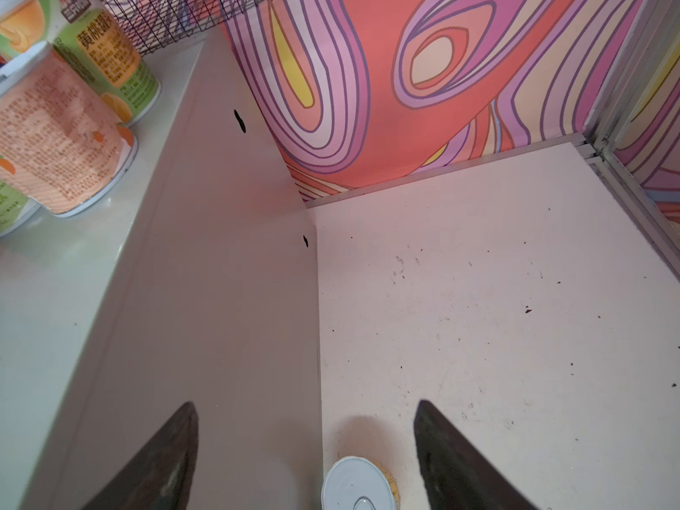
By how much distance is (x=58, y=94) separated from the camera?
136 mm

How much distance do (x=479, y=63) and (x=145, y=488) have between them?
565 mm

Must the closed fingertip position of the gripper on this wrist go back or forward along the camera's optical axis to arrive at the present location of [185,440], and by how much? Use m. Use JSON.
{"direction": "back", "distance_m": 0.017}

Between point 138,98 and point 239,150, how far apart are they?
97 millimetres

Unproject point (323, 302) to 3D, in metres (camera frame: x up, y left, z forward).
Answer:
(-0.076, 0.032, 0.484)

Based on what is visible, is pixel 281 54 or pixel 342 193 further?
pixel 342 193

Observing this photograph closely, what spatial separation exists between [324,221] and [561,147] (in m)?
0.413

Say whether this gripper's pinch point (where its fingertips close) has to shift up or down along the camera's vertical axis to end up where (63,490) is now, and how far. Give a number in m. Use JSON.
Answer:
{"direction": "down", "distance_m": 0.030}

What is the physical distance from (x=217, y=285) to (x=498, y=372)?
356 mm

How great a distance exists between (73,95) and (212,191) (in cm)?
9.7

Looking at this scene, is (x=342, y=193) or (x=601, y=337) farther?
(x=342, y=193)

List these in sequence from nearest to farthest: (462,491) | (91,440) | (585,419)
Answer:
(462,491) < (91,440) < (585,419)

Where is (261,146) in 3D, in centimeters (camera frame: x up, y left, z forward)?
(12.7, 10.0, 34.5)

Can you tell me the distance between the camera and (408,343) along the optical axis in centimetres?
42.4

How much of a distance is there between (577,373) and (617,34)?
428 millimetres

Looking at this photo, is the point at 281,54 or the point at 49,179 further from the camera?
the point at 281,54

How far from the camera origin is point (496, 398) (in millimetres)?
371

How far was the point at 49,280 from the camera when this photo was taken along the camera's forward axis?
0.134 meters

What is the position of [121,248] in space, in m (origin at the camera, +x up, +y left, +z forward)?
(0.003, 0.111, 0.131)

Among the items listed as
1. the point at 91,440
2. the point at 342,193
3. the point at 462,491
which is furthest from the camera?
the point at 342,193

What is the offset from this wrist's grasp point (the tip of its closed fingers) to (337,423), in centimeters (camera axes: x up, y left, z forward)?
(-16.4, -0.8, 29.7)

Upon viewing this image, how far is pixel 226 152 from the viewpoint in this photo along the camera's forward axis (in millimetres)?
253

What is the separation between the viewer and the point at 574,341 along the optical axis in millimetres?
385

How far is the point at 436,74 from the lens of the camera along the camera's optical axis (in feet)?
1.519

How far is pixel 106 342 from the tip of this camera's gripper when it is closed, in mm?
93

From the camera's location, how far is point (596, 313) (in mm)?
396

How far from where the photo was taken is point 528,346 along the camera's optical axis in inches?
15.44
